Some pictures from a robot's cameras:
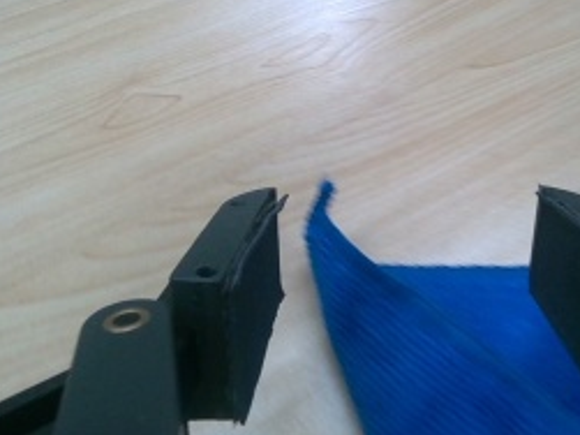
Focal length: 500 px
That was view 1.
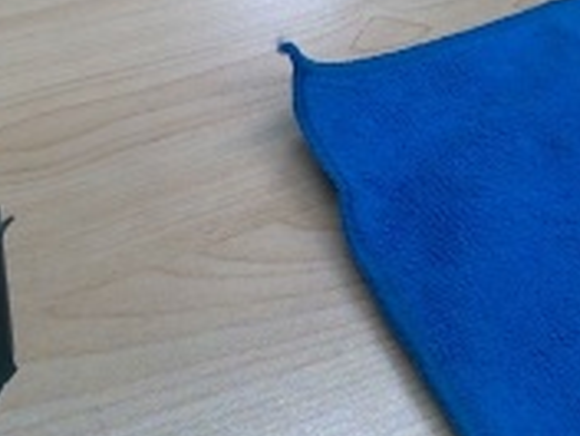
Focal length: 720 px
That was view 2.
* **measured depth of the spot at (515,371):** 18 centimeters
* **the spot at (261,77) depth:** 22 centimeters
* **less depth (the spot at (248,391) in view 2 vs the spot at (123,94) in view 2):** the spot at (248,391) in view 2
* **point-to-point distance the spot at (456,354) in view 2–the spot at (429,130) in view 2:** 7 centimeters
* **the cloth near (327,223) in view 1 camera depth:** 17 centimeters
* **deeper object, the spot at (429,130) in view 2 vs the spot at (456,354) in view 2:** the spot at (429,130) in view 2
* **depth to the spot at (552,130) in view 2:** 23 centimeters
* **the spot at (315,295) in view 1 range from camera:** 16 centimeters
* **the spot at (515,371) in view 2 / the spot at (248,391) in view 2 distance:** 6 centimeters
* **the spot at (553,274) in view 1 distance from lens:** 9 centimeters
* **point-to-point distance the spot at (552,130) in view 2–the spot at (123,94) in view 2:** 13 centimeters
